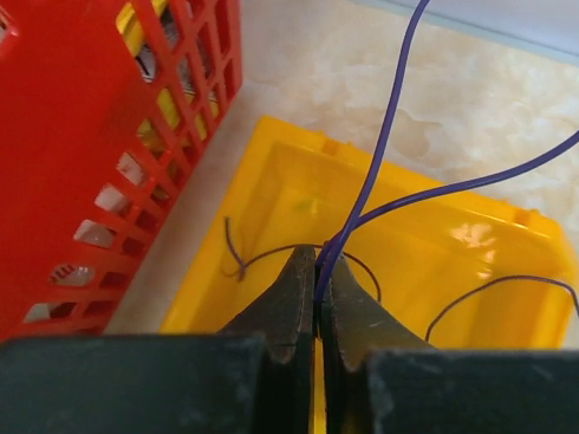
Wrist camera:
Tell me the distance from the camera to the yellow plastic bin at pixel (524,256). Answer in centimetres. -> approximately 21.6 centimetres
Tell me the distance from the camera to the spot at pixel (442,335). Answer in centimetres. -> approximately 25.7 centimetres
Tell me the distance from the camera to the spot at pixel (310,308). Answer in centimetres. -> approximately 9.4 centimetres
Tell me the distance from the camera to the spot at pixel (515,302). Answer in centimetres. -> approximately 23.4 centimetres
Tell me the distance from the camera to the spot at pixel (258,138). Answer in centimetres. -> approximately 20.6 centimetres
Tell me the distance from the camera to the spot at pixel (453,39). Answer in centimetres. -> approximately 29.2 centimetres
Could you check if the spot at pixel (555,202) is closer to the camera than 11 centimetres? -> no
